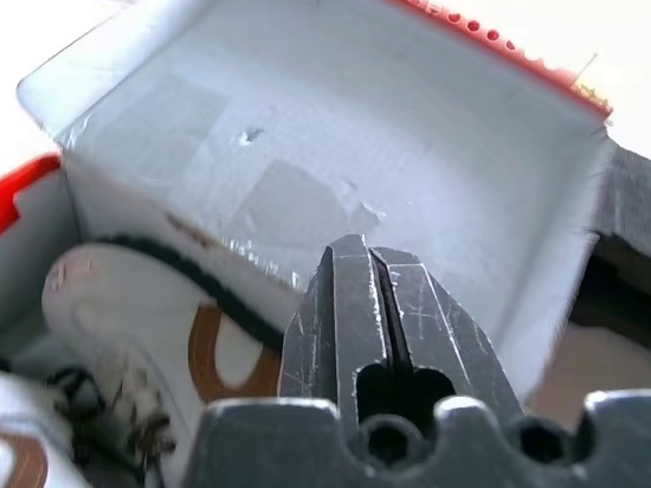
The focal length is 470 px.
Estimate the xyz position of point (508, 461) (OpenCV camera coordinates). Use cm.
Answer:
(1.8, 2.2, 4.6)

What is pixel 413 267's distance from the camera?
8.0 cm

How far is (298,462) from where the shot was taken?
0.045 metres

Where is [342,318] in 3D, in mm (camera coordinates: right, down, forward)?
(3, 11, 69)

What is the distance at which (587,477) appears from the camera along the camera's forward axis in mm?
43

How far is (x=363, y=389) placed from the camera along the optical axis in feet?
0.202

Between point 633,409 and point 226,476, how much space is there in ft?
0.139

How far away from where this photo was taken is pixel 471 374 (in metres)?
0.062

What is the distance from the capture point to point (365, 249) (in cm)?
8.3

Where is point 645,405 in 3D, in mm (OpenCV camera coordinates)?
(34, 17, 49)

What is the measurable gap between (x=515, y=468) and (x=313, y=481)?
2.0 centimetres

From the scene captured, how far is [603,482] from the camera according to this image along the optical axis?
43 mm

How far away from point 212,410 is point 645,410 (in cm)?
4.6

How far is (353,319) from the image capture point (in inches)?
2.69

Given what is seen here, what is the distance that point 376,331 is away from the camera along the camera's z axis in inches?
2.61
